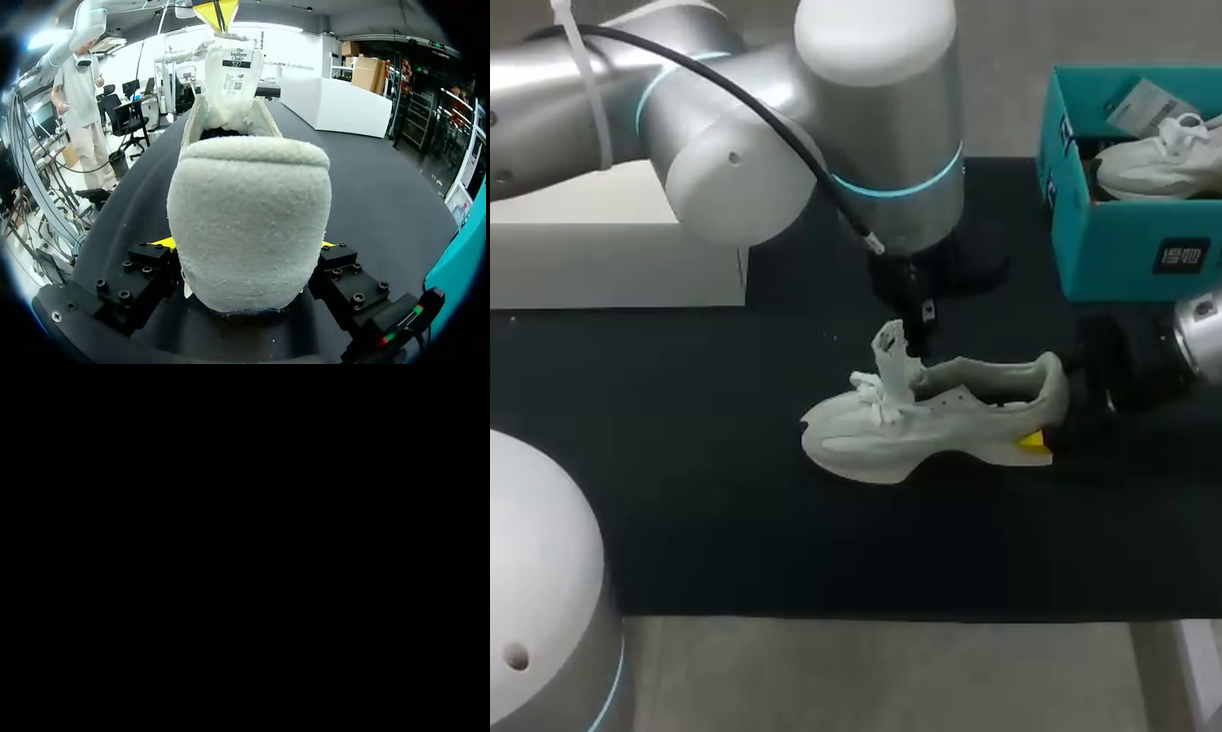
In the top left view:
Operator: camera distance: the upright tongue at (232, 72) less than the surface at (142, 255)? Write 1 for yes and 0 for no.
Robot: 0
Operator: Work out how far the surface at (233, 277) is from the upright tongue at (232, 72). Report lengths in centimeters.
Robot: 15.6
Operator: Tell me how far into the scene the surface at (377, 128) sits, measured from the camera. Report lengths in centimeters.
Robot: 37.0
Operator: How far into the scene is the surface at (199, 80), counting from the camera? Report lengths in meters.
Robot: 3.672
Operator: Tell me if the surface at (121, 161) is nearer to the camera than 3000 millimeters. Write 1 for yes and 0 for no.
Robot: 1
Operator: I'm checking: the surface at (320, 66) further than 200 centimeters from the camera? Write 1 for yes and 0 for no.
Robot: 1
